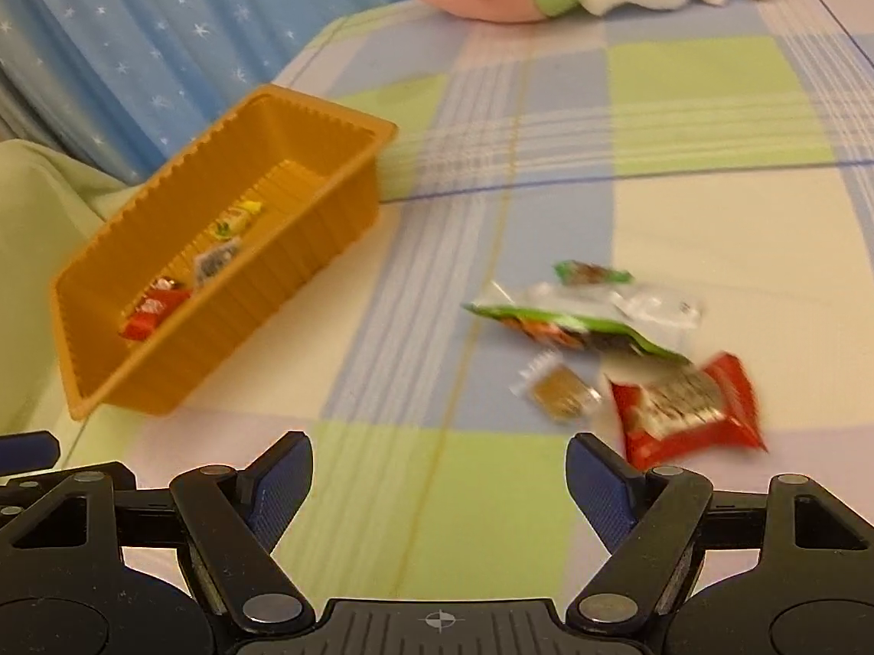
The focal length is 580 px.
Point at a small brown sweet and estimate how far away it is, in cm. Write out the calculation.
Position in the image: (560, 389)
Edge pixels: (539, 409), (576, 372)
Size in the image = sqrt((576 - 539)**2 + (409 - 372)**2) = 52 px
Real size ~ 2.4 cm
Distance = focal length * real size / size in the image = 580 * 2.4 / 52 = 26.8 cm
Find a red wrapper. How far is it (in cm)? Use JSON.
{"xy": [690, 408], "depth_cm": 20.7}
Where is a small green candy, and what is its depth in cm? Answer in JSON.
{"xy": [591, 275], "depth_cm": 28.7}
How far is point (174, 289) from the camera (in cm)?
43.4
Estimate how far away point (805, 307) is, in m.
0.242
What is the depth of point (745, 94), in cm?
35.1
